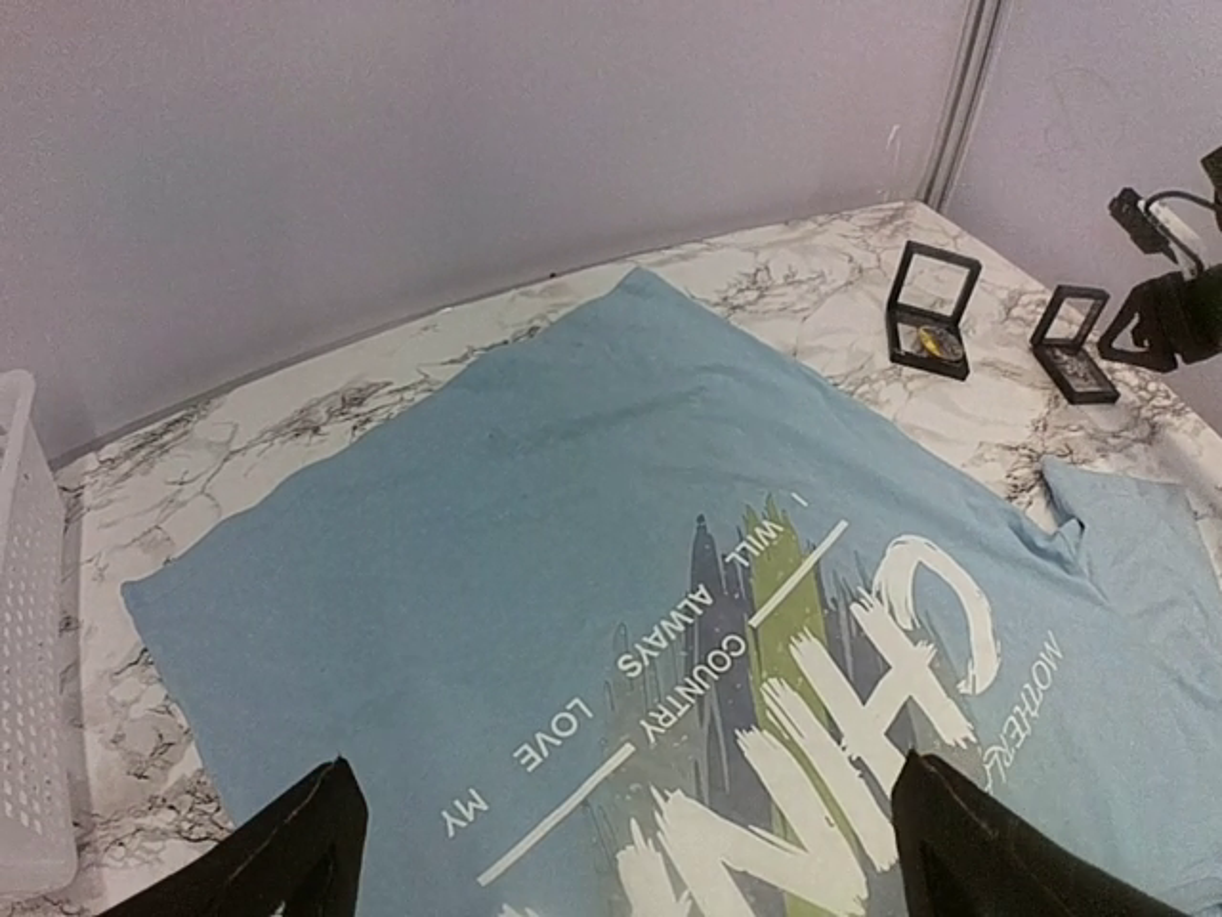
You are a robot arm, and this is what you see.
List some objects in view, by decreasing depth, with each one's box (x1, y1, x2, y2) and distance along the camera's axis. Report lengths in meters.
1. small black open case: [886, 241, 981, 380], 0.487 m
2. light blue t-shirt: [124, 271, 1222, 917], 0.336 m

